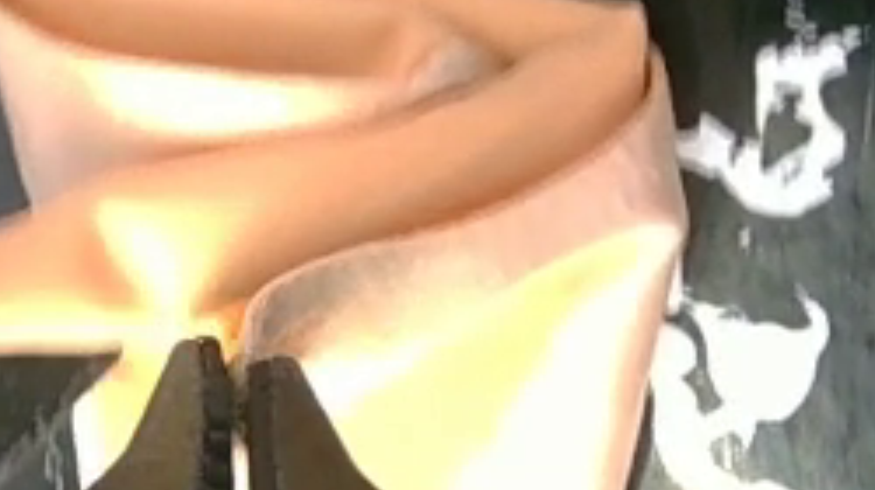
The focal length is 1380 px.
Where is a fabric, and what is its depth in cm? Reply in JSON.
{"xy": [334, 152], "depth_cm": 14.2}
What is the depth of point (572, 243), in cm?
14.4
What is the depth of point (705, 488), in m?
0.180
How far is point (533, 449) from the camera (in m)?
0.165
